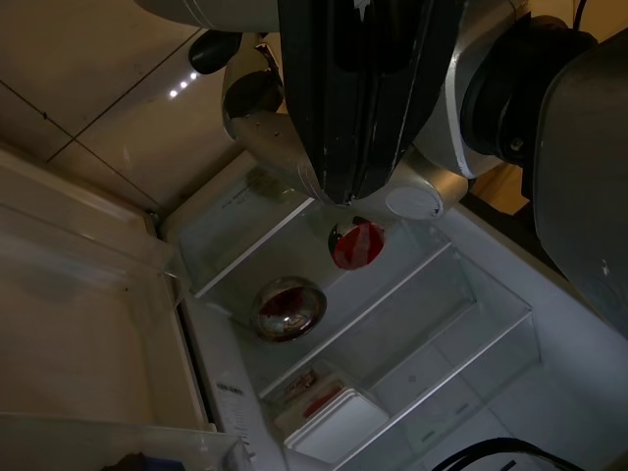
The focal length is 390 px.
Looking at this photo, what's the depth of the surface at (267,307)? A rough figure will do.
0.81 metres
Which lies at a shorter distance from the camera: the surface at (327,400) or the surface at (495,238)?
The surface at (495,238)
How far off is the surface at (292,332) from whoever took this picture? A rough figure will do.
0.83 metres
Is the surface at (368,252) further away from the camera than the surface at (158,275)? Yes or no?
Yes
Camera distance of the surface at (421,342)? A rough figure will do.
0.88 metres
